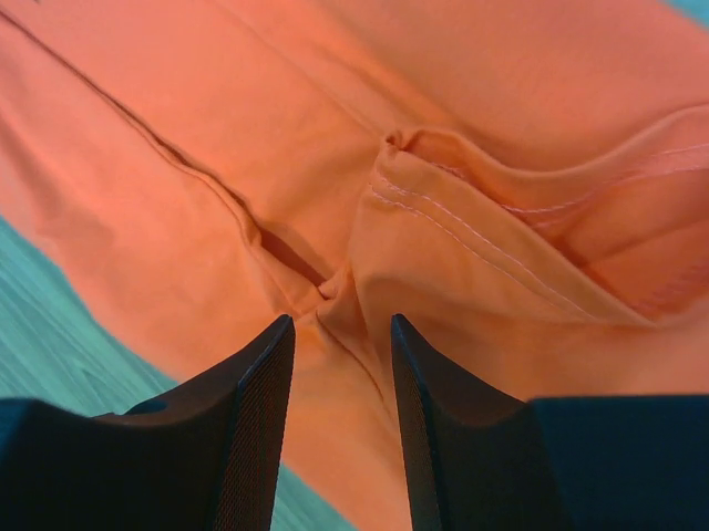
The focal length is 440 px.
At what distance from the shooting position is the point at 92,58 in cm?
19.9

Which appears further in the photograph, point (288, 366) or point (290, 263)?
point (290, 263)

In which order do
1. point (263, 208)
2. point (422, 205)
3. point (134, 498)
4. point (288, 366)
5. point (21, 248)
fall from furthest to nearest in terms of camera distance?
point (21, 248)
point (263, 208)
point (422, 205)
point (288, 366)
point (134, 498)

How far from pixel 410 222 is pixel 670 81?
89mm

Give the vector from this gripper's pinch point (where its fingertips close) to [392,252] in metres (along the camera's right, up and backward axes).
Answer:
(0.018, 0.025, -0.013)

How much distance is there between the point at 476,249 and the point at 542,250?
0.070 ft

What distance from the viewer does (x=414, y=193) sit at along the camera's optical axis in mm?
155

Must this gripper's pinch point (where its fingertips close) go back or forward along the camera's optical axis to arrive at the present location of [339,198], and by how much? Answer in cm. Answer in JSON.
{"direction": "forward", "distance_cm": 2.3}

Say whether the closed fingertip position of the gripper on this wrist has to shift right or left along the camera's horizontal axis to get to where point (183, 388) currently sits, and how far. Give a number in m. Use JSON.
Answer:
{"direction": "left", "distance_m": 0.030}

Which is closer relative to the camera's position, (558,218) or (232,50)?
(558,218)

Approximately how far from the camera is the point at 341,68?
157 mm

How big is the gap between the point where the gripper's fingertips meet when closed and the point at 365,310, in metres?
0.03

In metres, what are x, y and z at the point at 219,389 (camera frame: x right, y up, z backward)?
(-0.027, -0.024, -0.086)

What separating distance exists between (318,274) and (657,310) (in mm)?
122

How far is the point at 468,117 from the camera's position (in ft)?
0.48

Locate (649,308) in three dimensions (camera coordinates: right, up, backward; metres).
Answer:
(0.094, -0.013, -0.139)

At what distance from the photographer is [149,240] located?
210 millimetres

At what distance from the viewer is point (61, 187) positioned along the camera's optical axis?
224mm

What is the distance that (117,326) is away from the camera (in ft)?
0.72

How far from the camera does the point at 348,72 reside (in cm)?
15.6

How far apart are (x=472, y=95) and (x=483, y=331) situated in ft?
0.27

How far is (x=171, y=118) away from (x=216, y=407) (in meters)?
0.16

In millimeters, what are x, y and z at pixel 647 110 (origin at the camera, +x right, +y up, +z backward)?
(89, 49, -133)

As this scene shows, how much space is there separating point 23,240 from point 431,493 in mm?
288

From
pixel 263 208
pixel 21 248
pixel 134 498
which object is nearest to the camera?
pixel 134 498

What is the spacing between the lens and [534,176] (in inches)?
5.49

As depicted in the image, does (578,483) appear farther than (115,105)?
No
